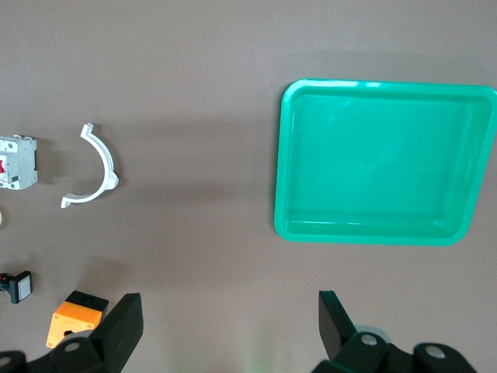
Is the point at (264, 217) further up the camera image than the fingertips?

Yes

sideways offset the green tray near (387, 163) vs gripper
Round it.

Right by 24 centimetres

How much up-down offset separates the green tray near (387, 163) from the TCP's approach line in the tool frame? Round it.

Up by 6 centimetres

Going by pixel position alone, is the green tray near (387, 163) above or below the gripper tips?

Above

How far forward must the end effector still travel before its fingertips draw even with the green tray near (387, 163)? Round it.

~34 centimetres

